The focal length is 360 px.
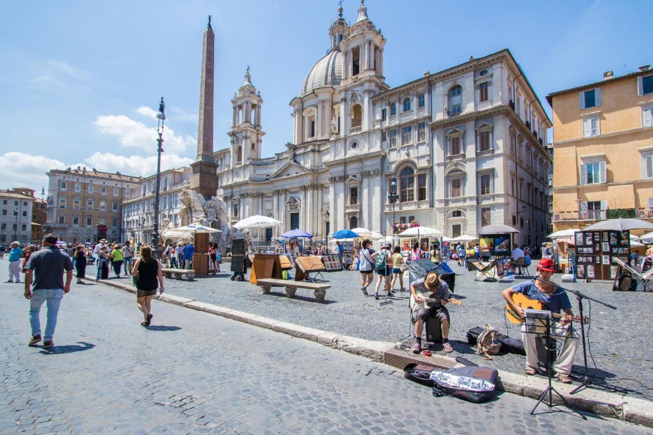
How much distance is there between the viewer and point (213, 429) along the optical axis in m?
3.12

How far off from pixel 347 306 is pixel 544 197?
1627 inches

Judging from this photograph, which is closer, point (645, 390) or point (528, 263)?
point (645, 390)

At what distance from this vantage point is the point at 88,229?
3019 inches

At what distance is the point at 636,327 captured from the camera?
6.50 m

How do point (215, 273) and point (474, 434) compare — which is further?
point (215, 273)

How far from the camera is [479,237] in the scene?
2728 cm

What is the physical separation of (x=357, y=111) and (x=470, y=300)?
119 ft

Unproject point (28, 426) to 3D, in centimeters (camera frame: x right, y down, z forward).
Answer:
(-259, 181, 311)

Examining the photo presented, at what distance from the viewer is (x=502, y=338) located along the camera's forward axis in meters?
5.20

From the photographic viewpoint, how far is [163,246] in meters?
26.5

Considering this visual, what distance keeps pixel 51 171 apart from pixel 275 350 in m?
87.5

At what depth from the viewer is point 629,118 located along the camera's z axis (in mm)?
26156

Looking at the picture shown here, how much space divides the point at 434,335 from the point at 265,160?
50859mm

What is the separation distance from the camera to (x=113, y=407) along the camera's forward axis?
137 inches

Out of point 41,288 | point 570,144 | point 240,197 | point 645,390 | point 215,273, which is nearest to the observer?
point 645,390

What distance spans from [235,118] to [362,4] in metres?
26.0

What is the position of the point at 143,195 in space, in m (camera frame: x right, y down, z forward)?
(-39.20, -4.80, 76.62)

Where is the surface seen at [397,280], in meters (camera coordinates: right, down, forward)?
(2.90, 2.56, 14.62)

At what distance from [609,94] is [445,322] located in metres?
31.3

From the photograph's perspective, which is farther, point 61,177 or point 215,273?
point 61,177

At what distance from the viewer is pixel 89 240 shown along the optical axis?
3002 inches

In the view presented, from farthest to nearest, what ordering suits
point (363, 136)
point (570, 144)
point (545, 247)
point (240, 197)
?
1. point (240, 197)
2. point (363, 136)
3. point (570, 144)
4. point (545, 247)
